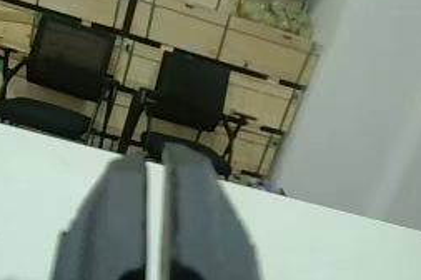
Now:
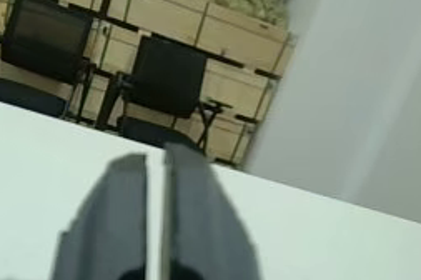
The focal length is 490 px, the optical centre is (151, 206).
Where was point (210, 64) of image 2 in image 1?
[233, 76]
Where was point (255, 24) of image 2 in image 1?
[278, 35]
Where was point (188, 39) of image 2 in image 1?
[211, 52]
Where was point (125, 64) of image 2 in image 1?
[148, 79]
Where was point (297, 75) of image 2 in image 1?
[322, 85]
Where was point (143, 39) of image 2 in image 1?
[166, 54]
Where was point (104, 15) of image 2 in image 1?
[126, 33]
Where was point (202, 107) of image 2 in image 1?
[226, 120]
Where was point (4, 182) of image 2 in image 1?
[22, 215]
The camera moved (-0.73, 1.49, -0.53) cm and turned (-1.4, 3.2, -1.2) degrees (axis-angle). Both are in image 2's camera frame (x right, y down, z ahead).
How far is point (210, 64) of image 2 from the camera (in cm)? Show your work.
In image 1: (233, 76)
Lens distortion: small
Corrected for the turn = (233, 76) rotated by (1.4, -3.2, 1.2) degrees = (208, 66)
Disparity in x = 208 - 210 = -2 px, too small to triangulate
Estimated depth: about 284.3 cm
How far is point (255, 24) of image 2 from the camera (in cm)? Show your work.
In image 1: (278, 35)
Lens distortion: small
Corrected for the turn = (278, 35) rotated by (1.4, -3.2, 1.2) degrees = (254, 26)
Disparity in y = 26 - 24 = 2 px, too small to triangulate
Estimated depth: about 276.3 cm
